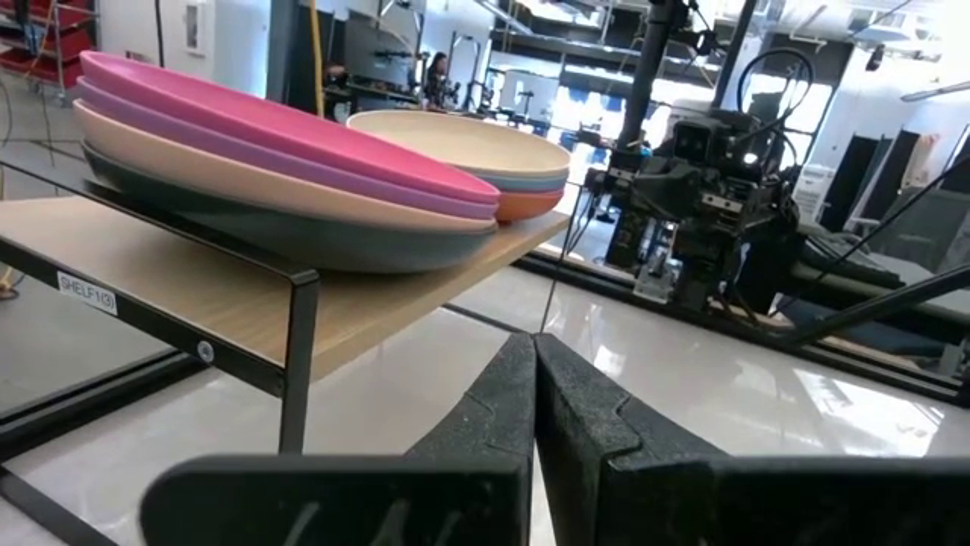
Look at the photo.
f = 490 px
fingertip offset to the beige plate at <209, 173>:
left by 10.6 cm, up by 3.2 cm and forward by 7.2 cm
